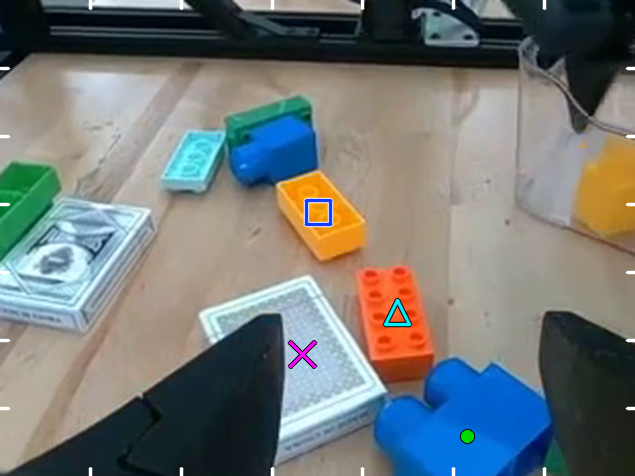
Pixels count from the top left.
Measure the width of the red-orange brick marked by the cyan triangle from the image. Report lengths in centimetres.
3.3

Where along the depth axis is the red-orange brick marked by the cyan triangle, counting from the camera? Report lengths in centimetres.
34.5

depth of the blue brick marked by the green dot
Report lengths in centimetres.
27.4

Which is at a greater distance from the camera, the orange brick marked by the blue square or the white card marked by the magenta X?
orange brick

